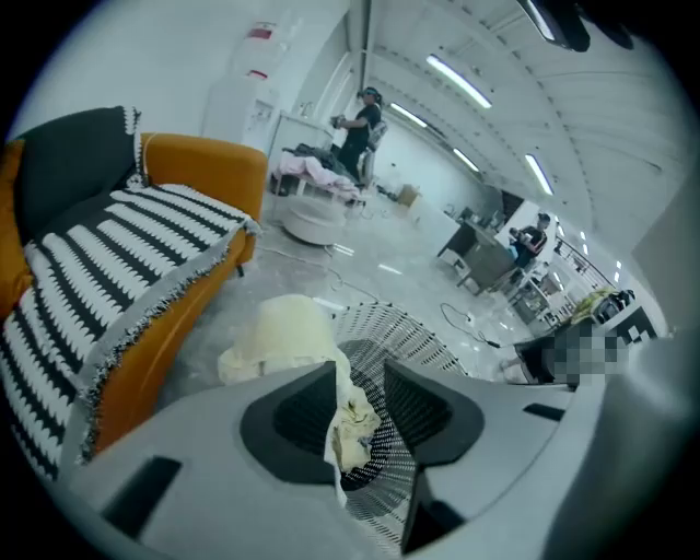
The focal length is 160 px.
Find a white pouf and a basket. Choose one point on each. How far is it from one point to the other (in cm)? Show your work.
White pouf: at (314, 220), depth ≈ 92.2 cm
Basket: at (373, 333), depth ≈ 40.0 cm
Offset across the image ≈ 56.1 cm
Depth offset = 92.2 - 40.0 = 52.2 cm
Total distance = √(offset across the image² + depth offset²) = √(56.1² + 52.2²) = 76.6 cm
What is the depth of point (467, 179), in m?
4.187
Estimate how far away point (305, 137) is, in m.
1.242
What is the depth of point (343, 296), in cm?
86.9
